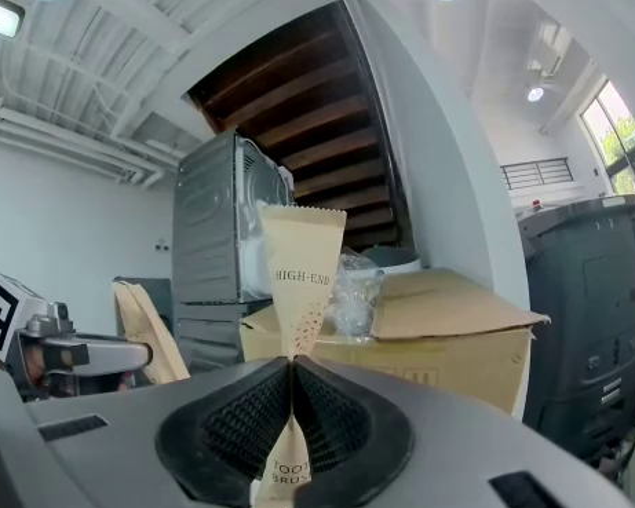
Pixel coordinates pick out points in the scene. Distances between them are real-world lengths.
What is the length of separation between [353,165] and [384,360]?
5.814 feet

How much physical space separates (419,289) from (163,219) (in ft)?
8.977

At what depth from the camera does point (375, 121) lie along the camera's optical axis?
1.399 meters

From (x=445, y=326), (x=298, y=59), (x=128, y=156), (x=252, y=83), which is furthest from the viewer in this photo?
(x=128, y=156)

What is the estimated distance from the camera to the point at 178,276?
0.911 meters

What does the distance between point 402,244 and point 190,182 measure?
198.5 centimetres

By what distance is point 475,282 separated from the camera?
474 mm

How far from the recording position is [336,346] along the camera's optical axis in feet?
1.029

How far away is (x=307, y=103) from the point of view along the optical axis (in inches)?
54.09

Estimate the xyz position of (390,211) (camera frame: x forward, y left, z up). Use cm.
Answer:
(202.1, -73.5, 42.5)

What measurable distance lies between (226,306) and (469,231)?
2.915ft

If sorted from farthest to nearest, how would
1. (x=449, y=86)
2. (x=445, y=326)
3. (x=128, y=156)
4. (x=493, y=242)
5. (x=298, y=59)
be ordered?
(x=128, y=156) > (x=298, y=59) > (x=449, y=86) > (x=493, y=242) > (x=445, y=326)

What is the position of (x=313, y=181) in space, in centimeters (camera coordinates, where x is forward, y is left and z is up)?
(189.4, 3.4, 68.9)

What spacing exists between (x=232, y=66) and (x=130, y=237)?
1.958 metres

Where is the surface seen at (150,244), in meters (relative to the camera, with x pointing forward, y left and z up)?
(1.957, 1.900, 0.107)

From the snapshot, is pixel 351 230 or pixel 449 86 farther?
pixel 351 230

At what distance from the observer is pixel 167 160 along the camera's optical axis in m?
1.704

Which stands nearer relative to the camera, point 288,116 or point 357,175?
point 288,116

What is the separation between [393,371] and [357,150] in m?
1.667

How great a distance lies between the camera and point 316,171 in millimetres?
1829

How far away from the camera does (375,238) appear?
2284mm

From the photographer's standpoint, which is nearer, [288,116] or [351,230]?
[288,116]

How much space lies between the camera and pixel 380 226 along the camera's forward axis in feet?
7.088
